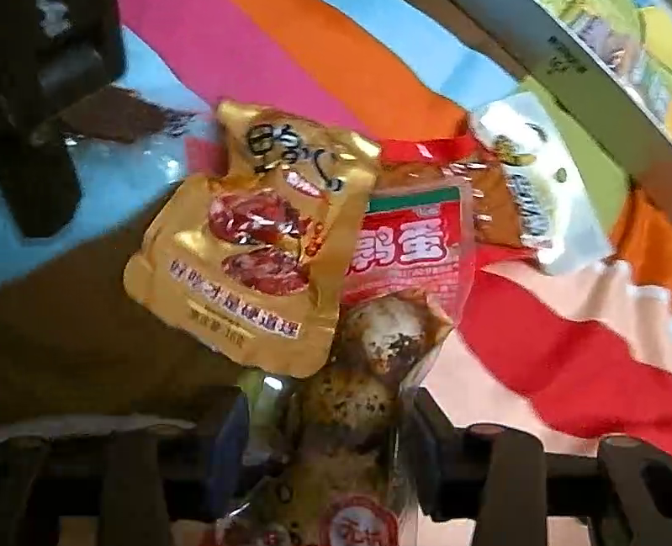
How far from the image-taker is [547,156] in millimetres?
256

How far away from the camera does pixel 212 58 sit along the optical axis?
0.732ft

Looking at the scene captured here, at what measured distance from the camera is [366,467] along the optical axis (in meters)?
0.131

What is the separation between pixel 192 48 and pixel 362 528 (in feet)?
0.589

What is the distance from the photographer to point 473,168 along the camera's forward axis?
247 mm

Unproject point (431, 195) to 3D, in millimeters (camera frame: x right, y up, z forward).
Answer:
(32, 26, 207)

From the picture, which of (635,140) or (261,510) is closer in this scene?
(261,510)

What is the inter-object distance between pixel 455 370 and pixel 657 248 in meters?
0.144

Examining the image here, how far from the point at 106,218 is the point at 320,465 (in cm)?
10.0

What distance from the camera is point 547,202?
25.2 centimetres

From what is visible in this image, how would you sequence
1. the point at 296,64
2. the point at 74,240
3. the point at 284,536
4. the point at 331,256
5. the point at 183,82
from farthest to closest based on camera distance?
the point at 296,64
the point at 183,82
the point at 331,256
the point at 74,240
the point at 284,536

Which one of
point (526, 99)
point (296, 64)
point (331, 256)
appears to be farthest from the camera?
point (526, 99)

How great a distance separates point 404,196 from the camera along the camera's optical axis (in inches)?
8.22

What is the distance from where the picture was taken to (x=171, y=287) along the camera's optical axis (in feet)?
0.556

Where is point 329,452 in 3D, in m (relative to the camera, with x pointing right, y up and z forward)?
(-0.001, -0.039, 0.133)

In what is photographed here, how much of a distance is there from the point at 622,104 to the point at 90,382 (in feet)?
0.862

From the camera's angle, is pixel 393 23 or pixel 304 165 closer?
pixel 304 165

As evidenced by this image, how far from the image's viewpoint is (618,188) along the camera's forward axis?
292 millimetres

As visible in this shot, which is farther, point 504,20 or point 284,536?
point 504,20

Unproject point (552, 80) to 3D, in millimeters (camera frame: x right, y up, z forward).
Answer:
(109, 96, 289)

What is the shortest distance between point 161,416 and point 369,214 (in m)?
0.095

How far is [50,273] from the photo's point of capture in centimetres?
15.0

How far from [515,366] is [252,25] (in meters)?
0.168
